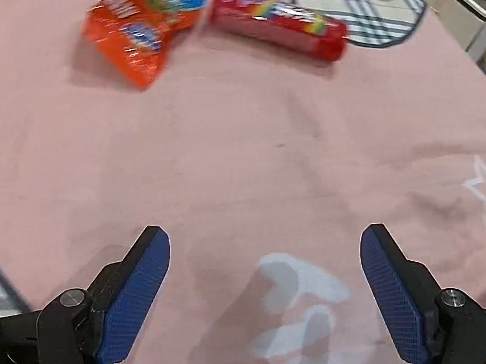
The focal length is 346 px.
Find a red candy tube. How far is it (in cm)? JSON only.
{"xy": [279, 23], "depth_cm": 20.3}
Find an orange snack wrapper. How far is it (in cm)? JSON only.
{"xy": [139, 26], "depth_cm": 18.2}
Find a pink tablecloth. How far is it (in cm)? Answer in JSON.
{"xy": [223, 155], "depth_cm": 16.5}
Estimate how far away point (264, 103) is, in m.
0.190
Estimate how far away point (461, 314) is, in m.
0.065
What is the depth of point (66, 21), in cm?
19.6
